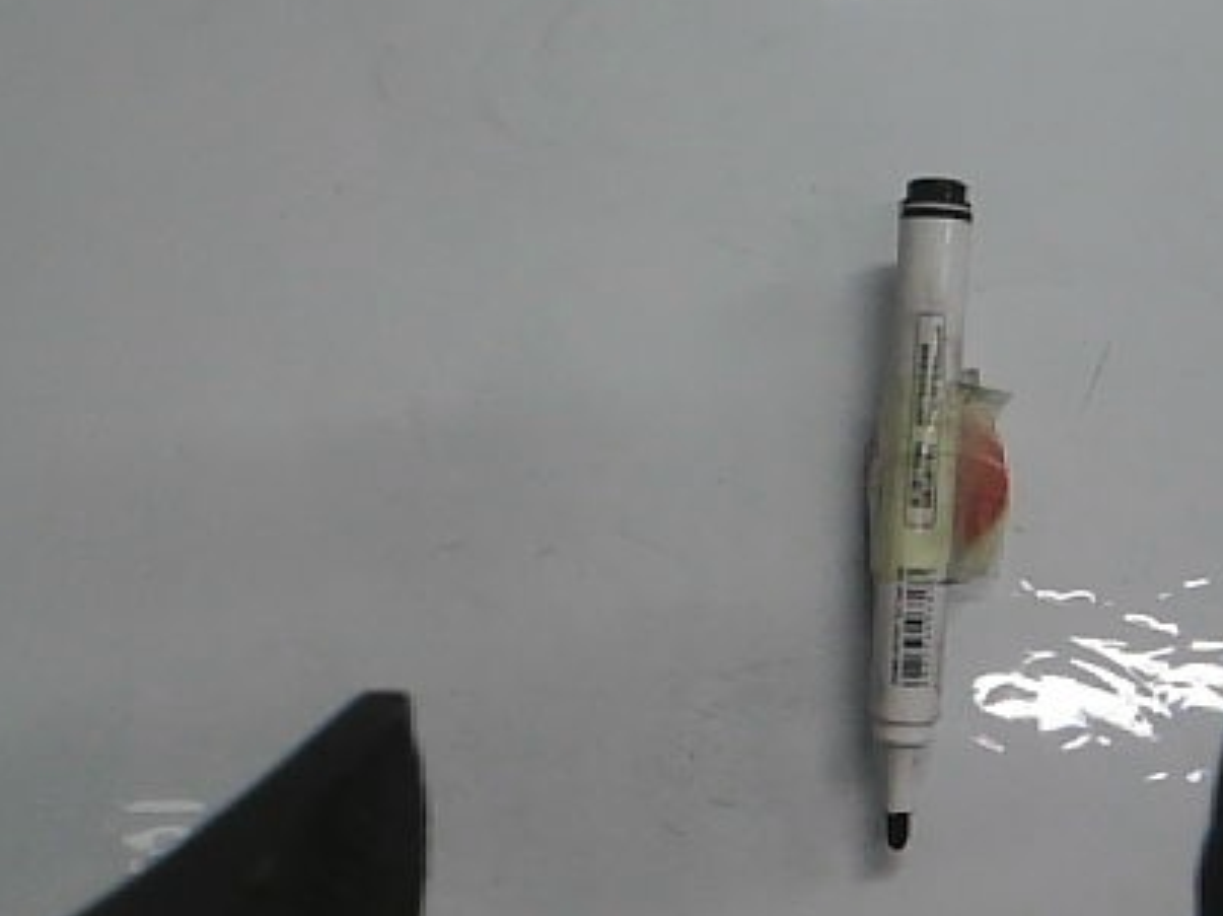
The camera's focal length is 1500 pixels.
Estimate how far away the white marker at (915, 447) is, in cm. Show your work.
True size ≈ 13.7 cm
Opposite edges: (893, 847), (931, 182)
Size in the image = √((931 − 893)² + (847 − 182)²) = 666 px
Depth = focal length × true size / size in the image = 1500 × 13.7 / 666 = 30.9 cm
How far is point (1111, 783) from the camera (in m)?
0.322
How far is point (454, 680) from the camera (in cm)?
32.6
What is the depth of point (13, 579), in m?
0.330
